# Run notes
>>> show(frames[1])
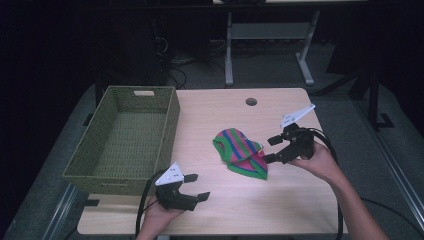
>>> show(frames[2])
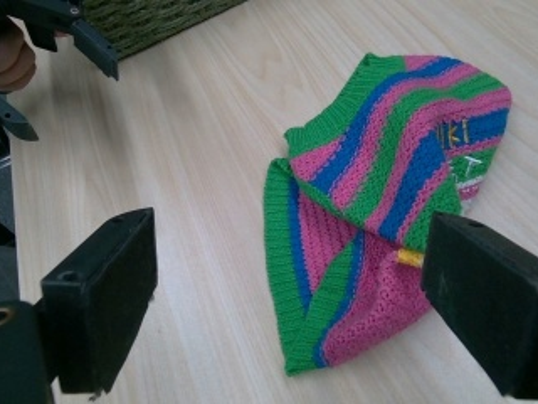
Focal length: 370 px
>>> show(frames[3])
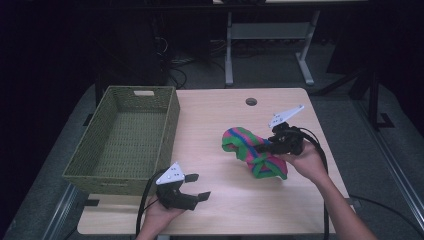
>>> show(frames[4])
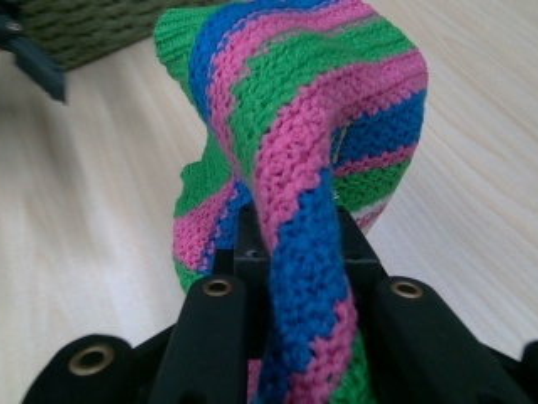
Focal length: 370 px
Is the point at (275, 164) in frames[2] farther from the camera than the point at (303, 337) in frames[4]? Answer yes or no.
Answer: yes
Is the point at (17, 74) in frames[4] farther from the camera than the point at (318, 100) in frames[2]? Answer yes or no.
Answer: yes
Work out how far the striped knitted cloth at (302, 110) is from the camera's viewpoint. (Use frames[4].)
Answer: around 7.0 centimeters
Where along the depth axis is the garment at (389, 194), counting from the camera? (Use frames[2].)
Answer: around 19.2 centimeters
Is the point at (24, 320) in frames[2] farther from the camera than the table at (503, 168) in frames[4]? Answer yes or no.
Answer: no
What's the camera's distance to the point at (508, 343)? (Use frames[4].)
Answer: around 19.8 centimeters
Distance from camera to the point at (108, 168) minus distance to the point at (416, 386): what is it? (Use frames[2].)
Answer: around 10.9 centimeters
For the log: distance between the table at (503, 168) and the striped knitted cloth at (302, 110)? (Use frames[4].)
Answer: around 22.7 centimeters
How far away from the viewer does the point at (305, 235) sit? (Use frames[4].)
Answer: around 6.7 centimeters
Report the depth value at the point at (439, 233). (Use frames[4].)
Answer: around 22.8 centimeters
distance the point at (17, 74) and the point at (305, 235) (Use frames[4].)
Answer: around 37.9 centimeters
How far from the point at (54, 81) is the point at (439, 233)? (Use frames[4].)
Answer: around 25.3 centimeters
